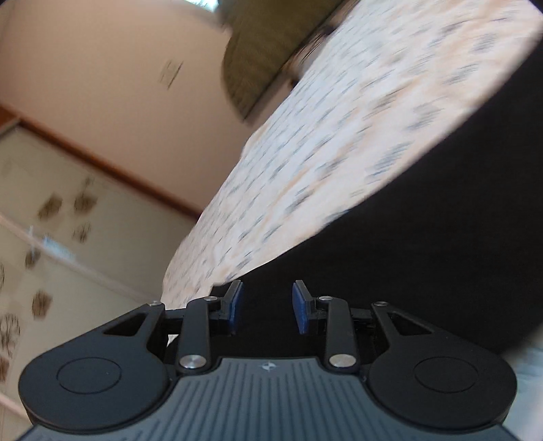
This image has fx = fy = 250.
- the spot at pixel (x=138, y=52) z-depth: 1.134 m
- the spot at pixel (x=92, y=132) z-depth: 1.407 m
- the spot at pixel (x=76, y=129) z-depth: 1.367 m
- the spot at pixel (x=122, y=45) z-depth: 1.085 m
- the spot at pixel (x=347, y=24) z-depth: 0.509 m
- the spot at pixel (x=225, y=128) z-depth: 1.478 m
